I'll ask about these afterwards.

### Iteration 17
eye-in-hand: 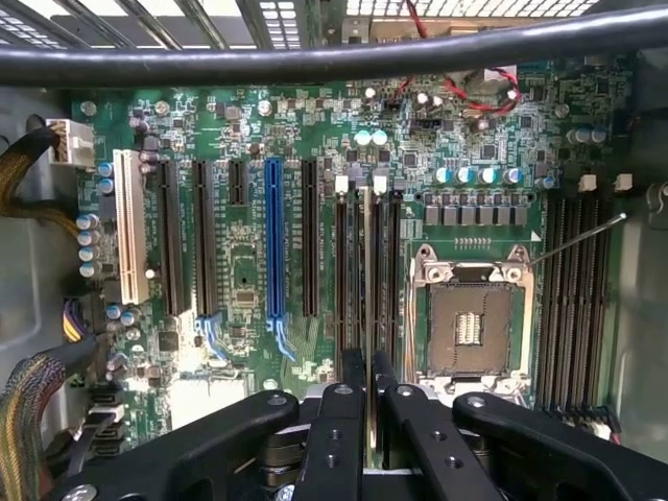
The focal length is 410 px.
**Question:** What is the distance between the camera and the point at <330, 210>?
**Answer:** 24.1cm

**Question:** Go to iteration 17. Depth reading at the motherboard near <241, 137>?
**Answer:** 23.6cm


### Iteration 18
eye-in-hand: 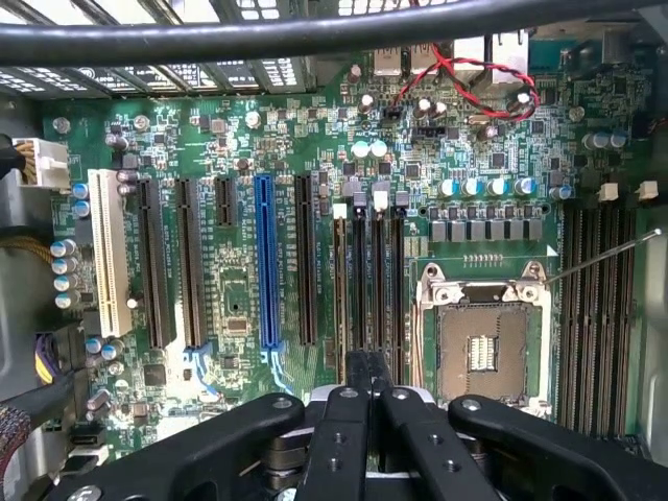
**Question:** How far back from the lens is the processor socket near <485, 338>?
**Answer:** 22.7cm

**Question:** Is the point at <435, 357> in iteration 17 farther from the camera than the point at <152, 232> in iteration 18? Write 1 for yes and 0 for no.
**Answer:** 1

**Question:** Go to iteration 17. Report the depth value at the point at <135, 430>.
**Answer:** 25.5cm

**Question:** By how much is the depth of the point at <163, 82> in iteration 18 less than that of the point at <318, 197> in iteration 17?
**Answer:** 3.9cm

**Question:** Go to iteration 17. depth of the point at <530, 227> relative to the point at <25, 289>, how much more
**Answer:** 3.5cm

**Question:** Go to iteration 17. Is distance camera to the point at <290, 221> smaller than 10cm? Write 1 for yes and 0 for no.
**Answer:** 0

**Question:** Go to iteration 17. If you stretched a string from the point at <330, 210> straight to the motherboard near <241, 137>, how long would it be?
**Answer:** 6.6cm

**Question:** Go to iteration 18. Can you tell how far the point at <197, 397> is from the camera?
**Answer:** 23.1cm

